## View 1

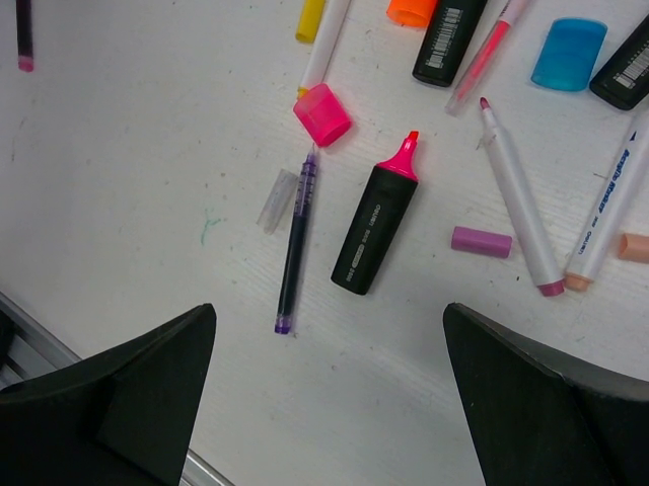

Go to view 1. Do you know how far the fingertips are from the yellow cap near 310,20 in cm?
From the fingertips, the distance to the yellow cap near 310,20 comes to 19.7cm.
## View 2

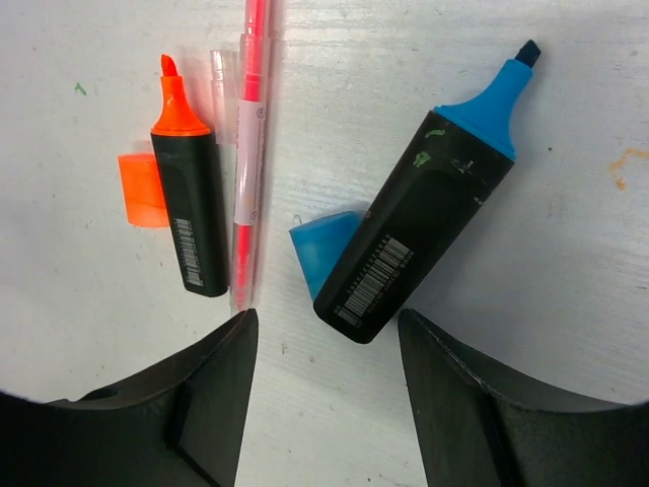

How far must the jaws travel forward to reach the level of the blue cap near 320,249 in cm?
The remaining forward travel before the fingers are even with the blue cap near 320,249 is 0.9cm.
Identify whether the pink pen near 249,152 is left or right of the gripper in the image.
Relative to the end effector, the pink pen near 249,152 falls on the left.
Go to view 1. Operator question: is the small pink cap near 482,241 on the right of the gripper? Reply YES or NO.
YES.
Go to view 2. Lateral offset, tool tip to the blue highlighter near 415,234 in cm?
The lateral move that lines the hand up with the blue highlighter near 415,234 is 2.5cm to the right.
